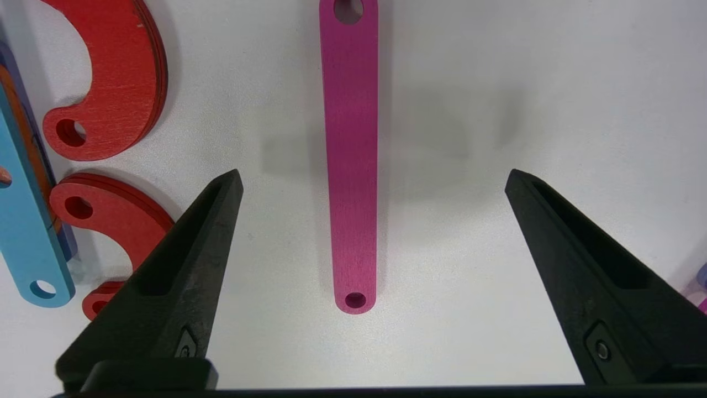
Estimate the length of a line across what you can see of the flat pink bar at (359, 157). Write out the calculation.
Actual size: about 1.8 cm
Edge pixels: (327, 157), (378, 157)
Size in the image = 378 - 327 = 51 px
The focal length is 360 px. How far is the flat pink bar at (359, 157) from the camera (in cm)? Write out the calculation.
Depth = focal length * actual size / size in the image = 360 * 1.8 / 51 = 12.7 cm
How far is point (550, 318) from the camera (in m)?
0.170
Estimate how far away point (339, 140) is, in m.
0.125
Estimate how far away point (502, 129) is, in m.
0.130
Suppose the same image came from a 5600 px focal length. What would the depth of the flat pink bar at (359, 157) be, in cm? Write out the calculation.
Depth = focal length * actual size / size in the image = 5600 * 1.8 / 51 = 197.6 cm
